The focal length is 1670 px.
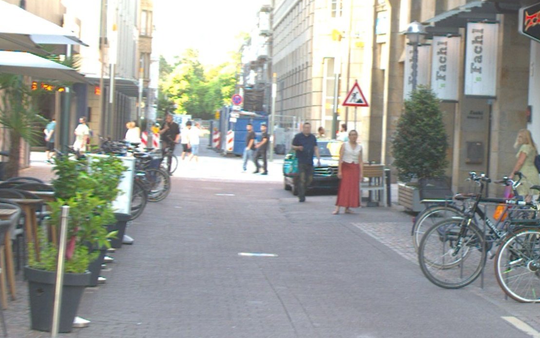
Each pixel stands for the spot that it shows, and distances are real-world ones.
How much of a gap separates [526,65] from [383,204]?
417 cm

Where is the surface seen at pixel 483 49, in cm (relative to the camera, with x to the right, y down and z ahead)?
(423, -235, 3315)

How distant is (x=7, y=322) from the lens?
12626 millimetres

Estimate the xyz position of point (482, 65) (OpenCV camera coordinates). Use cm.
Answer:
(421, -204, 3314)

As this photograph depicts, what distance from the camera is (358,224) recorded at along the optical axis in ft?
96.2

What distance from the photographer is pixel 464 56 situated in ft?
124

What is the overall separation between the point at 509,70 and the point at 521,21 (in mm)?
1013

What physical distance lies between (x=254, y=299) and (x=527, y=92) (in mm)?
18327

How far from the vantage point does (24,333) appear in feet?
39.4

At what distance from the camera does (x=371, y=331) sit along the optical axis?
13394 mm

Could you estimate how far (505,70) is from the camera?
33.2 meters

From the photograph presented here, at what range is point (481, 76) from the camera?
33.1 metres

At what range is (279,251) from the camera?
2302 centimetres

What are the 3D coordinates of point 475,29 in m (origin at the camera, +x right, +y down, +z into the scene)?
(4.57, -3.09, 37.22)

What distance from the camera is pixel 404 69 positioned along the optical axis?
5197 cm

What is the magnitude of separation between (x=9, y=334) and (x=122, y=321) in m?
1.56
